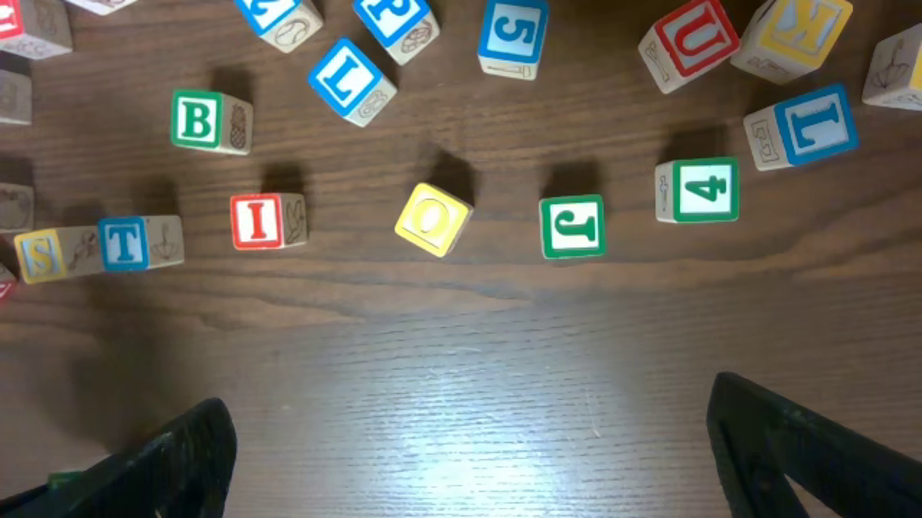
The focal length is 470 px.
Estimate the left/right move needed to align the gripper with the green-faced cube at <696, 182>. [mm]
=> Right by 113 mm
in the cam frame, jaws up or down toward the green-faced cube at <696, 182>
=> Up
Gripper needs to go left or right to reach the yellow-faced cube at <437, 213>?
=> Left
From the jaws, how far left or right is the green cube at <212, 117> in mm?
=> Left by 132 mm
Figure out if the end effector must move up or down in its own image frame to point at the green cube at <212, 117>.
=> Up
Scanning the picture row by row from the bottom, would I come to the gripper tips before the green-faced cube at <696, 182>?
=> Yes
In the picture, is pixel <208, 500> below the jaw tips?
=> Yes
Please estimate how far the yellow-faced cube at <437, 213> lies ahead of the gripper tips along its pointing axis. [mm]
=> Approx. 155 mm
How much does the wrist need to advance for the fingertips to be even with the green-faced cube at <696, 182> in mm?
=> Approx. 145 mm
